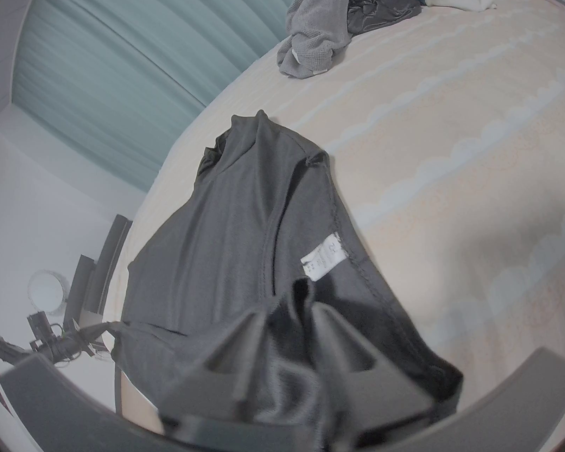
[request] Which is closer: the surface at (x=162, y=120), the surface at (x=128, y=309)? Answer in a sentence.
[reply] Depth-wise, of the surface at (x=162, y=120) and the surface at (x=128, y=309), the nearer is the surface at (x=128, y=309).
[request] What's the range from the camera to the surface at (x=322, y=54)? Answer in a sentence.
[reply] The depth of the surface at (x=322, y=54) is 20.0 cm.
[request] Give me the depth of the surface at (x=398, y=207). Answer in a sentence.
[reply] The surface at (x=398, y=207) is at a depth of 9.8 cm.
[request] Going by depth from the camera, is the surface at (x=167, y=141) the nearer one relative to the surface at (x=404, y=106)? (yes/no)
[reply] no
